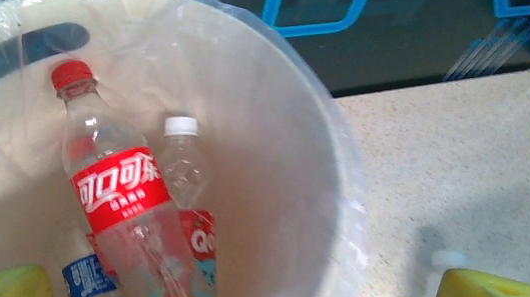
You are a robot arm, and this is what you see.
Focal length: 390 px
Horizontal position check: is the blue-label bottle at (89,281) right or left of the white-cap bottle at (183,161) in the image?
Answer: Left.
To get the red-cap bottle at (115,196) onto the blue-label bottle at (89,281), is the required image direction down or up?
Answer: Down.
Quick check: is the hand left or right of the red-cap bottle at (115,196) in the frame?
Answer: Right.
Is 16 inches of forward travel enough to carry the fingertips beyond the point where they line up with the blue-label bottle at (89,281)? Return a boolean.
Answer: True
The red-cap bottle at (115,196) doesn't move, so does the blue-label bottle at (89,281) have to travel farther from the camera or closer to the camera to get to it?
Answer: Closer.
